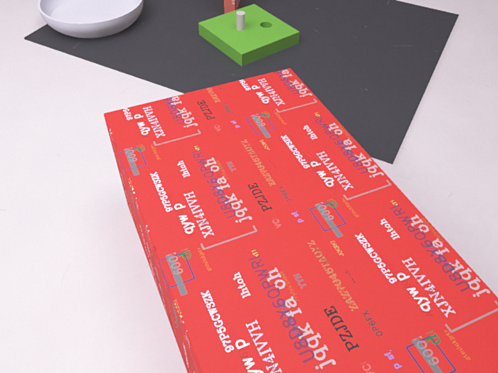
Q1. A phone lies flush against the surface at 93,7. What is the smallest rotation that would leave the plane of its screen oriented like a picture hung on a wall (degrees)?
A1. 90°

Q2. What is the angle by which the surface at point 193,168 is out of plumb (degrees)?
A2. 90°

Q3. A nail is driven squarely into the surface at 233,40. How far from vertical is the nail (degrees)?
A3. 0°

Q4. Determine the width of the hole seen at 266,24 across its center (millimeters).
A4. 14 millimetres

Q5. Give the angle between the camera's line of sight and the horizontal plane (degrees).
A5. 47°

